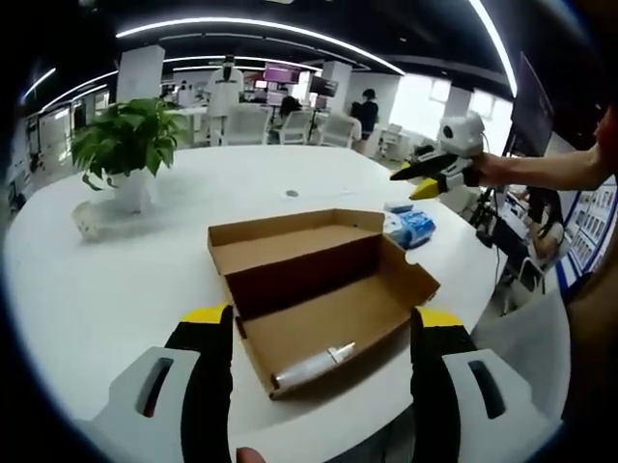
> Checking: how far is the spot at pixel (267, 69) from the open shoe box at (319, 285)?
~3635mm
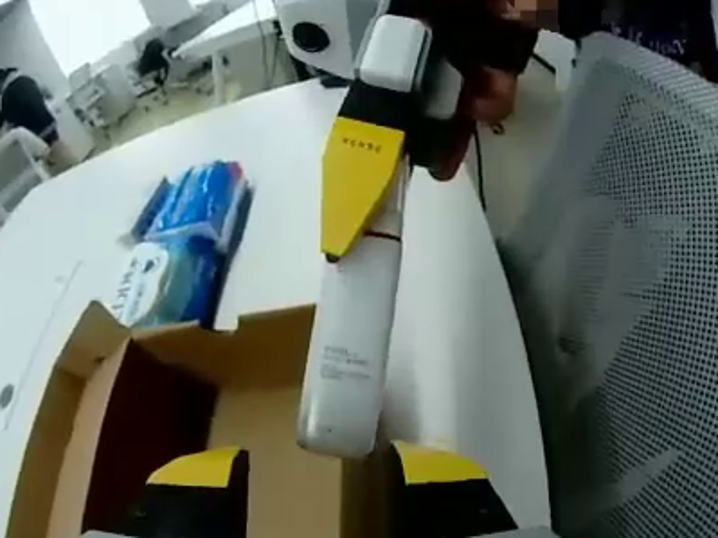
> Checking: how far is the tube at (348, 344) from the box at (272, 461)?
~169mm
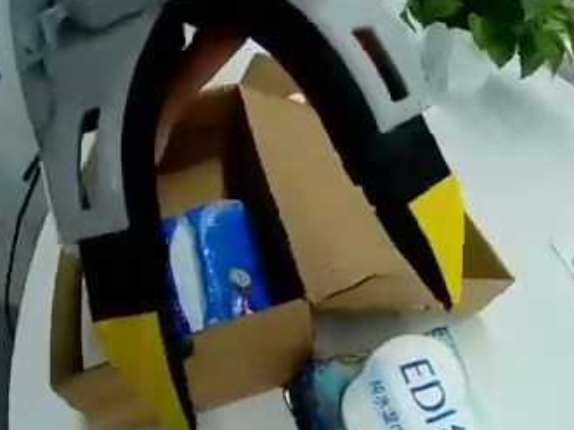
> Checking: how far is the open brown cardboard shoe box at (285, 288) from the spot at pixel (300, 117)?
~219mm
